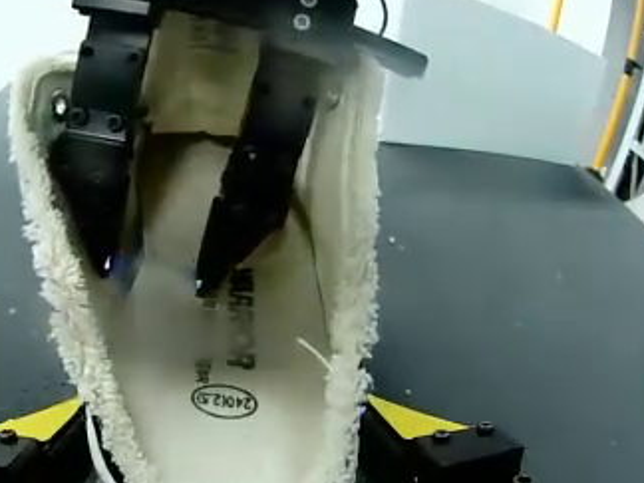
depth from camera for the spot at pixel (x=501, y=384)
16.2 cm.
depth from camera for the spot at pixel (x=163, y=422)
9.3 cm.
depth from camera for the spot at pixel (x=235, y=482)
8.4 cm.
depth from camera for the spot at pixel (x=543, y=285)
22.8 cm.
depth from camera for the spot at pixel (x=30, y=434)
6.8 cm.
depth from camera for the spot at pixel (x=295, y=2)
11.0 cm.
